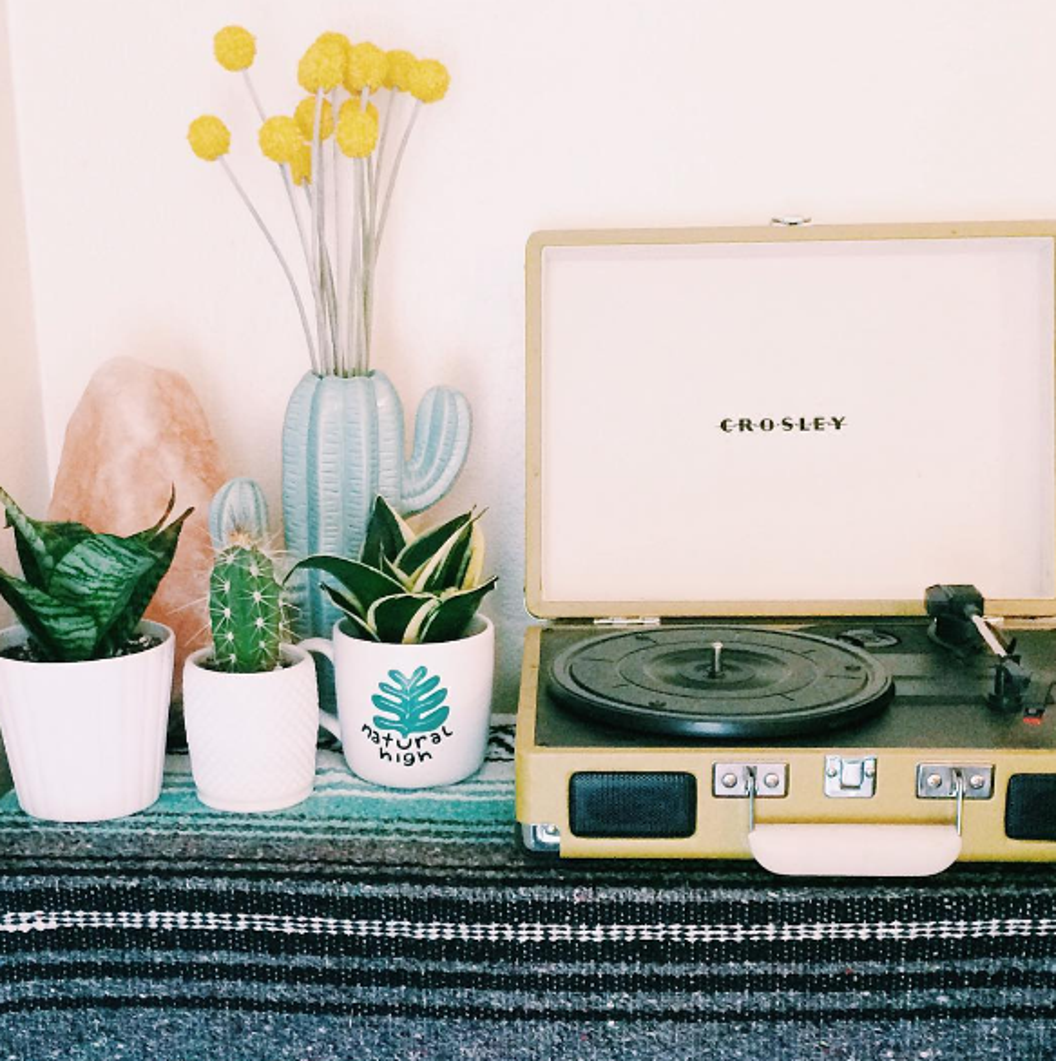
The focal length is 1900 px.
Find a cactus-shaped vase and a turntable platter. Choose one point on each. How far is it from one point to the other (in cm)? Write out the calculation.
Cactus-shaped vase: at (359, 471), depth ≈ 122.3 cm
Turntable platter: at (721, 683), depth ≈ 112.1 cm
Offset across the image ≈ 25.7 cm
Depth offset = 122.3 − 112.1 = 10.2 cm
Total distance = √(offset across the image² + depth offset²) = √(25.7² + 10.2²) = 27.7 cm
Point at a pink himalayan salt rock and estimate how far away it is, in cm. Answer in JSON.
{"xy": [140, 480], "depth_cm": 121.9}
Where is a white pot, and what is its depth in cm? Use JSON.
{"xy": [412, 705], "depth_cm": 113.9}
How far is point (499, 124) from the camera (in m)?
1.289
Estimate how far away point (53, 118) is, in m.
1.297
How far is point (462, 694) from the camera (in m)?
1.150
